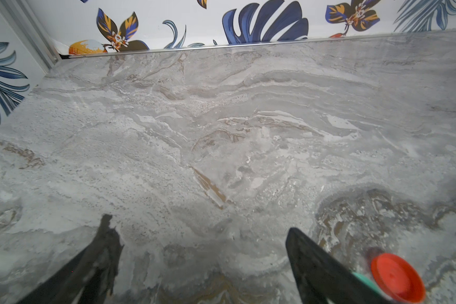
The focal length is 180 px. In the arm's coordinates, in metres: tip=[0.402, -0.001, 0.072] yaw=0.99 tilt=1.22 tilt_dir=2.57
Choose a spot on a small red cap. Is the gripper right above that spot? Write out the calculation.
Small red cap: pixel (397, 278)
Spot straight below the gripper: (205, 261)
Offset right in the image ≈ 0.137 m
Offset up in the image ≈ -0.010 m
Image right, in the arm's axes = (cos(yaw), sin(yaw)) = (cos(0.99), sin(0.99)) = (0.549, 0.836)
Image up, in the arm's axes = (-sin(yaw), cos(yaw)) = (-0.836, 0.549)
Move = offset right × image right + offset up × image up = 0.137 × (0.549, 0.836) + (-0.010) × (-0.836, 0.549) = (0.084, 0.109) m
New position = tip + move = (0.402, -0.001) + (0.084, 0.109) = (0.486, 0.108) m
Length of the move = √(0.084² + 0.109²) = 0.138 m
Lined up (within 0.02 m)? 0.138 ≥ 0.02, so no
